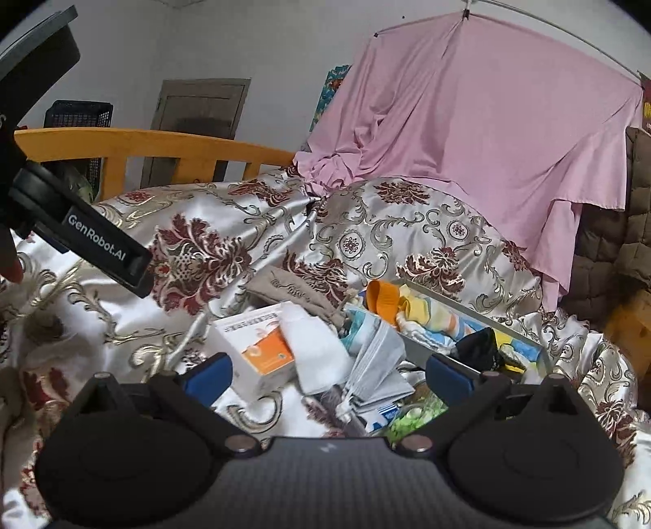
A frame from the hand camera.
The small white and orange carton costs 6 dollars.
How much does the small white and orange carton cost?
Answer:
6 dollars
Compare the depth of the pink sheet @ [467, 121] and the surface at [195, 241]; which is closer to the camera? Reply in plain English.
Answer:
I'd say the surface at [195, 241].
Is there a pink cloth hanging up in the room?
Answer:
Yes, a pink cloth is hanging near the wall.
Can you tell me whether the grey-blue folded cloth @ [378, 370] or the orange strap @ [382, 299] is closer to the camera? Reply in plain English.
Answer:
The grey-blue folded cloth.
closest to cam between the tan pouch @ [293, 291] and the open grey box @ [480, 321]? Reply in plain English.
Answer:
Pretty sure it's the tan pouch.
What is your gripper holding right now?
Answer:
Nothing
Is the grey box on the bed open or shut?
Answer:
The grey box is open, with assorted items inside.
